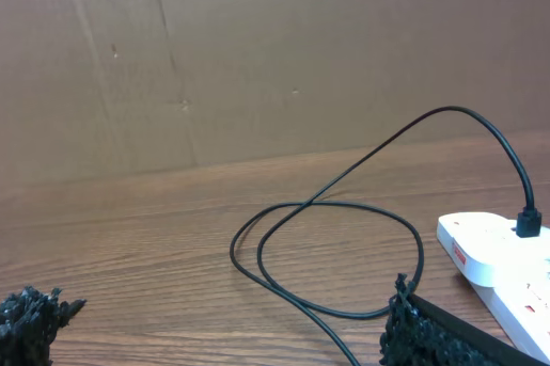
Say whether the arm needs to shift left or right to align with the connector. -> right
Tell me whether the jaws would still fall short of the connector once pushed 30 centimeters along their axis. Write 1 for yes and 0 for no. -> 0
